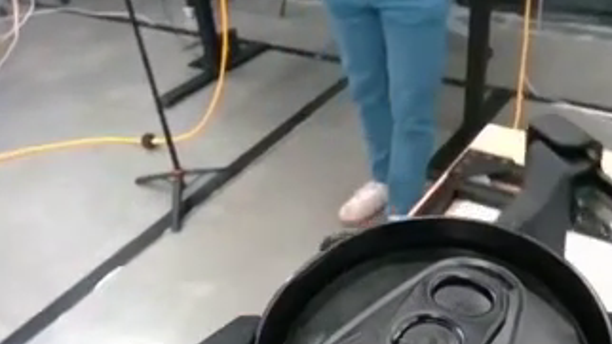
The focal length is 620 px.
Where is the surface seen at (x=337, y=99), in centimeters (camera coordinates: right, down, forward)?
(15.7, -33.6, 296.7)

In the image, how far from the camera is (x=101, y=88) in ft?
11.077

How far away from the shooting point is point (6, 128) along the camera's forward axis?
122.21 inches

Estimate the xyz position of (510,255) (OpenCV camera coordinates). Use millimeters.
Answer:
(34, 14, 99)

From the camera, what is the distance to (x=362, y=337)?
0.093m

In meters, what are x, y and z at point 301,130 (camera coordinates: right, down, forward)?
(-0.014, -0.178, 2.758)

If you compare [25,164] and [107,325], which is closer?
[107,325]

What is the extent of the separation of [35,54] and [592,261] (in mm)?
3904

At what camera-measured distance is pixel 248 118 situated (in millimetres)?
2902

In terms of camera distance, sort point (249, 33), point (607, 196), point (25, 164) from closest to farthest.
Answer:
point (607, 196) < point (25, 164) < point (249, 33)

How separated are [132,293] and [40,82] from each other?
1.986 meters

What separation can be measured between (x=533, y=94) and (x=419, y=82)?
4.203ft

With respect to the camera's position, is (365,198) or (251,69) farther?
(251,69)

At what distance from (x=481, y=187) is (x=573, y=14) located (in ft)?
9.702

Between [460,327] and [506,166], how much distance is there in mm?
676

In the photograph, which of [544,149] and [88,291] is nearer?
[544,149]

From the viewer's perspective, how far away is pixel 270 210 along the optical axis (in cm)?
228.0

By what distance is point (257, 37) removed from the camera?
3.659 meters

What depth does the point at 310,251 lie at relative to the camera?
2.047 meters

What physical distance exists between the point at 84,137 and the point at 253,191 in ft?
3.303

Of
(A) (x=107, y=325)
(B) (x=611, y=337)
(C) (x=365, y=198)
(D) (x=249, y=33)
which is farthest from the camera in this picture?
(D) (x=249, y=33)

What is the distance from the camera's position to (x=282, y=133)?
9.008 feet

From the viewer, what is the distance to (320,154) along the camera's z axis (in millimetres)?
2568
